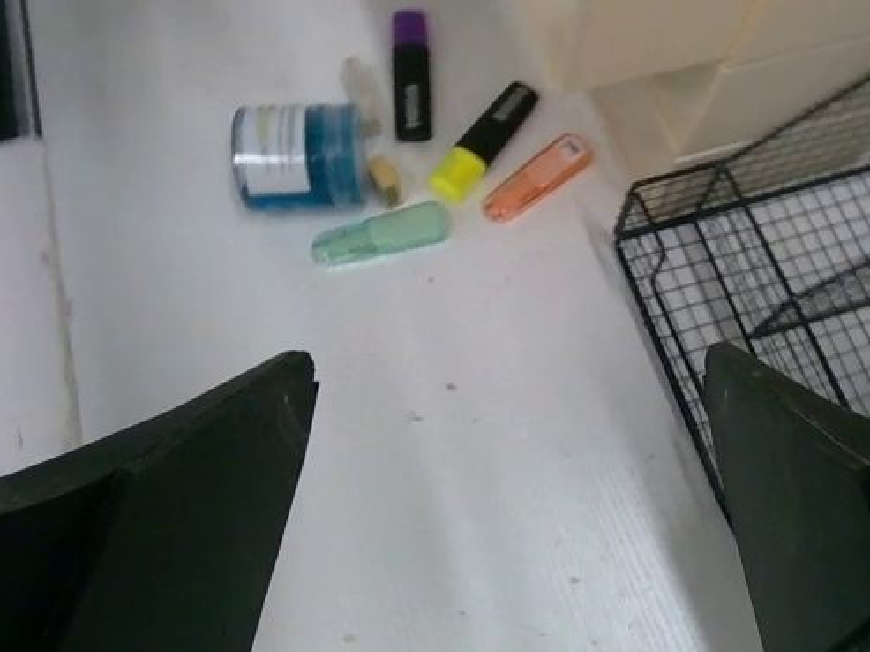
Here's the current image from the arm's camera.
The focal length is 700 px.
Operator: Trimming one side off the image so that the blue jar is cut out, which side goes, the right or left?
a. right
b. left
Robot: b
Operator: Would the blue jar be on the right or left hand side of a person facing the camera head-on?
a. left
b. right
Robot: b
